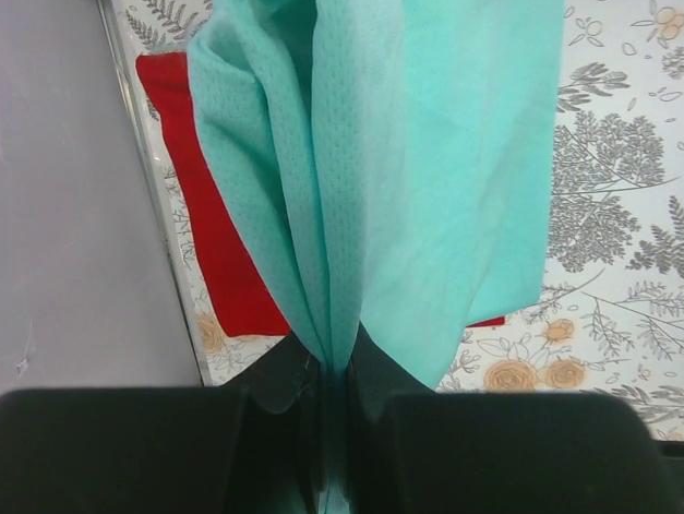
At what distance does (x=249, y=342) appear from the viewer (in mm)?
369

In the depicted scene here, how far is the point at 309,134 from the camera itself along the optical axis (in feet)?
0.29

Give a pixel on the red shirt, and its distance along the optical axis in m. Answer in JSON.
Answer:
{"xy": [217, 252], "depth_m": 0.315}

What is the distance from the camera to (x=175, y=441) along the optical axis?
3.1 cm

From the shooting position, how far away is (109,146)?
32.1 centimetres

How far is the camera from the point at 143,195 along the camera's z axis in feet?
1.17

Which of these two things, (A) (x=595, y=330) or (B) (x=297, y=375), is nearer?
(B) (x=297, y=375)

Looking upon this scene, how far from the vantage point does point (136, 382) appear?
0.34 meters

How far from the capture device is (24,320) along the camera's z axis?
0.805 feet

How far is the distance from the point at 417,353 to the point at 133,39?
28.4cm

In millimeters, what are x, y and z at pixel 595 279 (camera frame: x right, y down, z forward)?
(180, 16, 304)

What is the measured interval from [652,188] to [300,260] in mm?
284

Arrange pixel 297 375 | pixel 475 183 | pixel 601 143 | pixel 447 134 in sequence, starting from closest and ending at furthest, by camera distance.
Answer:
pixel 297 375
pixel 447 134
pixel 475 183
pixel 601 143

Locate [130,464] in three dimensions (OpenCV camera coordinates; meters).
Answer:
(-0.015, 0.015, 0.030)

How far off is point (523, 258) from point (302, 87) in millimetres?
217

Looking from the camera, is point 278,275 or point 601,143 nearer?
point 278,275

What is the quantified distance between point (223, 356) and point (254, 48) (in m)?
0.33

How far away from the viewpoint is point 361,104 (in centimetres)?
8.5
